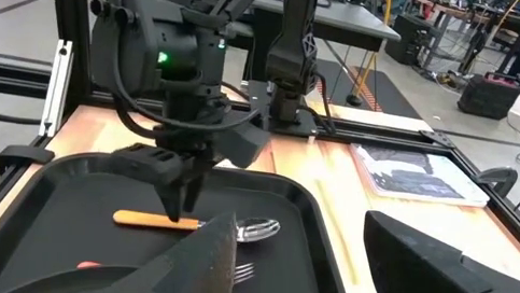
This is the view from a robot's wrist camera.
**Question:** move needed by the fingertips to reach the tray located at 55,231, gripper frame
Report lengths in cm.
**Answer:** left 24.7; down 14.6; forward 23.2

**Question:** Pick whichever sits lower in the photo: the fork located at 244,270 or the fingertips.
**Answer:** the fork located at 244,270

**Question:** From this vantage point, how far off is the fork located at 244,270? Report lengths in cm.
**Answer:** 39.1

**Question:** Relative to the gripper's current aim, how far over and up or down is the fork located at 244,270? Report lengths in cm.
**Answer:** left 4.0; down 19.5

